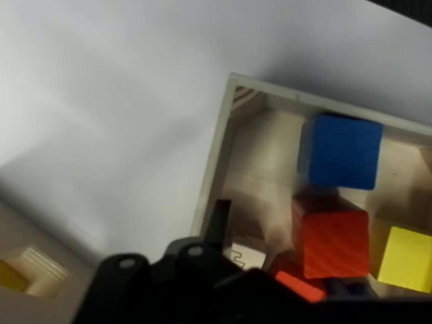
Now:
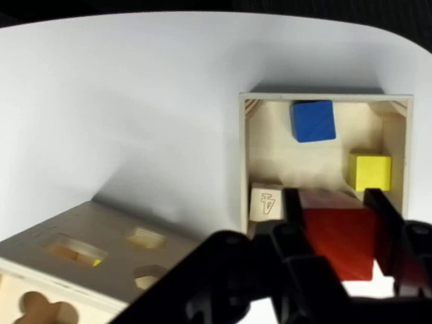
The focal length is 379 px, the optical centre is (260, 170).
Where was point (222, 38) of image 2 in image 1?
[235, 0]
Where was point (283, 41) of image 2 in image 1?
[321, 26]
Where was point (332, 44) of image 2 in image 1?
[391, 49]
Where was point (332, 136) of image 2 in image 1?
[368, 183]
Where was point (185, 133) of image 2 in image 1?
[145, 123]
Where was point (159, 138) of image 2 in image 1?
[105, 120]
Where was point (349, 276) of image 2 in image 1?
moved
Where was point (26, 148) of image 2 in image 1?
out of view
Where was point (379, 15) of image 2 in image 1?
hidden
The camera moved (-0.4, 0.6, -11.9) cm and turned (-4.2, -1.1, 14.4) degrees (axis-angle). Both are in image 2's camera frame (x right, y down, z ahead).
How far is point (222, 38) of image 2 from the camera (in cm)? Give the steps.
Match in image 1: (235, 0)
Lens distortion: small
Corrected for the turn = (235, 0) rotated by (4.2, 1.1, -14.4) degrees = (195, -23)
Shift in y = -23 − 38 = -61 px
Pixels from centre = -23 − 170 = -193 px
Depth = (focal length × move down − pixels from centre × move ahead) / shift = (379 × 0.6 − (-193) × (-11.9)) / (-61) = (227.4 − 2296.7) / (-61) = -2069.3 / (-61) = 33.9 cm
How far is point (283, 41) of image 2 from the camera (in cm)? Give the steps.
Match in image 1: (321, 26)
Lens distortion: small
Corrected for the turn = (321, 26) rotated by (4.2, 1.1, -14.4) degrees = (288, -19)
Shift in y = -19 − 41 = -60 px
Pixels from centre = -19 − 170 = -189 px
Depth = (focal length × move down − pixels from centre × move ahead) / shift = (379 × 0.6 − (-189) × (-11.9)) / (-60) = (227.4 − 2249.1) / (-60) = -2021.7 / (-60) = 33.7 cm
